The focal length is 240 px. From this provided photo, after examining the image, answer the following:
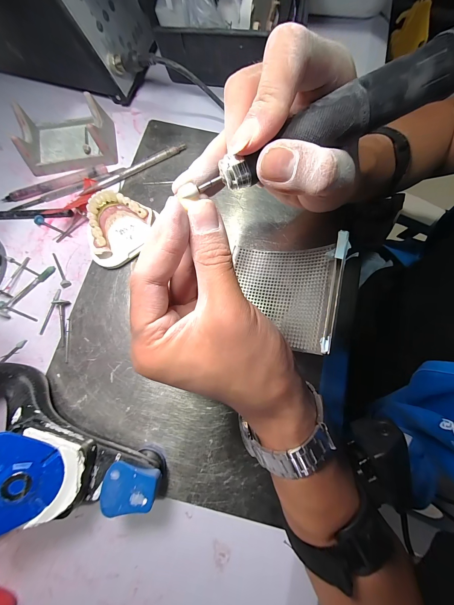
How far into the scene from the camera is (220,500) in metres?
0.221

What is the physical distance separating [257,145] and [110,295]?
0.718ft

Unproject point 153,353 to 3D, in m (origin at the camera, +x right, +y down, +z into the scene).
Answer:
(-0.036, 0.025, 0.121)

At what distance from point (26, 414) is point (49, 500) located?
0.073 metres

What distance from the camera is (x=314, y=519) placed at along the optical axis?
146mm

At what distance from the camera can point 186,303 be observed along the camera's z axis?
153 millimetres

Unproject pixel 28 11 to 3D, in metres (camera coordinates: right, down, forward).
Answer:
(-0.197, -0.291, 0.233)

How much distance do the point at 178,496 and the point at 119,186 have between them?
335mm

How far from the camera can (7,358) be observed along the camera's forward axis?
0.812ft

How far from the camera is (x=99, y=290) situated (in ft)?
0.859

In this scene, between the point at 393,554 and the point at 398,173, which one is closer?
the point at 393,554

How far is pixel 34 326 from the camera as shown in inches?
10.06

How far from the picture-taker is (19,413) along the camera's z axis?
8.55 inches

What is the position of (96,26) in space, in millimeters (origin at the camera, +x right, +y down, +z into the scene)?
(-139, -297, 249)

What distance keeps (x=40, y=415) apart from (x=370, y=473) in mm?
272

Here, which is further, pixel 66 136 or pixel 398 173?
pixel 66 136

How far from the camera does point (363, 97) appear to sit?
105 mm

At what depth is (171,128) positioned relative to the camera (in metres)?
0.302

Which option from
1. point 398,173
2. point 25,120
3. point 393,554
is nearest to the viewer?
point 393,554

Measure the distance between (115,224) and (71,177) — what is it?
0.291ft

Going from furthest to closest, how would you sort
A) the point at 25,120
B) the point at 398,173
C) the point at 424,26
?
the point at 424,26 → the point at 25,120 → the point at 398,173

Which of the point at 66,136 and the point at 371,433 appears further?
the point at 66,136

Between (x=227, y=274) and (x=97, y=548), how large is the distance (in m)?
0.268
